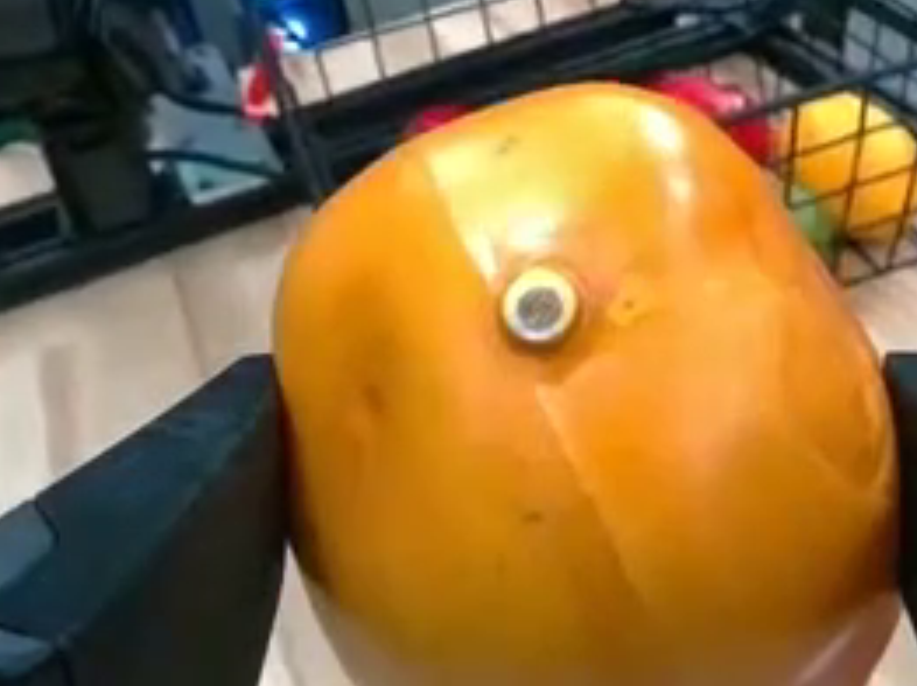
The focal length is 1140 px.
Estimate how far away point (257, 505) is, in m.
0.09
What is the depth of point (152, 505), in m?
0.07
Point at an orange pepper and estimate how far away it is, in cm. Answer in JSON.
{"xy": [579, 481], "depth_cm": 8.1}
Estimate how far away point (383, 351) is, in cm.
8.8
